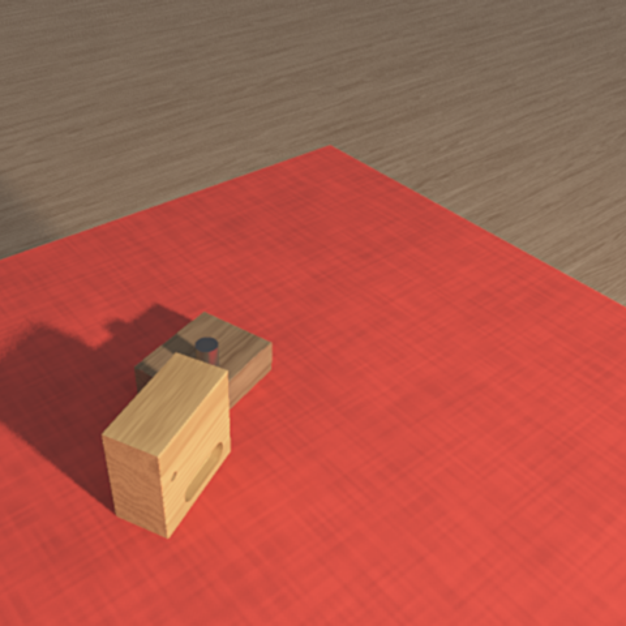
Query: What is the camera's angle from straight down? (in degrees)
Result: 52 deg
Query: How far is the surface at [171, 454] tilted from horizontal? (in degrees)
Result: 89 deg
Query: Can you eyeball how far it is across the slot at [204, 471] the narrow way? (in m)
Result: 0.015m
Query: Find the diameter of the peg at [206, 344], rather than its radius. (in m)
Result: 0.015m
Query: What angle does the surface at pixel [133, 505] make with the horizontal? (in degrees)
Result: 90 deg
